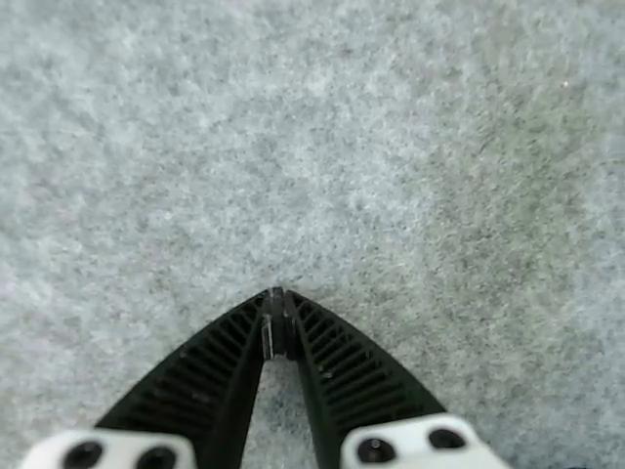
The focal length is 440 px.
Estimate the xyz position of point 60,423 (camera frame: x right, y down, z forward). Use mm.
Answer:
(-87, 69, 160)

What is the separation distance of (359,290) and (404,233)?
0.083ft

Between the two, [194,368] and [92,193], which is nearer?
[194,368]

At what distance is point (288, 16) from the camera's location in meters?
0.143

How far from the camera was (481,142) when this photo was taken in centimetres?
14.8

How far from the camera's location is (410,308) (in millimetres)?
156

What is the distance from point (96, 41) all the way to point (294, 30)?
64 millimetres

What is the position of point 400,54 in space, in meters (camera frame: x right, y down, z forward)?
(0.032, -0.057, 0.144)

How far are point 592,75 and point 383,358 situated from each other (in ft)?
0.391

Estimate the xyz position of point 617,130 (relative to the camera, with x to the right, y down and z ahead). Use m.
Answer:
(0.105, -0.033, 0.147)

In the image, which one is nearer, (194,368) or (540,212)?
(194,368)

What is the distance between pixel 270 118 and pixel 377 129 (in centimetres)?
3.6

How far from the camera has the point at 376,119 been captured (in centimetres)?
14.7

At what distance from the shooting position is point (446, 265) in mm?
153

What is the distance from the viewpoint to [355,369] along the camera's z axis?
0.317 feet

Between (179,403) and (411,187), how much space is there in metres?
0.100

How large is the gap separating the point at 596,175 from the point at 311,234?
0.320 feet

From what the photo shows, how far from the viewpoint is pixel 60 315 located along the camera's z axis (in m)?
0.155

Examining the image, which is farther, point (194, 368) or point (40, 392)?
point (40, 392)

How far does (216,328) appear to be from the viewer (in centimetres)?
11.2

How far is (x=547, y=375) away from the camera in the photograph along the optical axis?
15.9cm
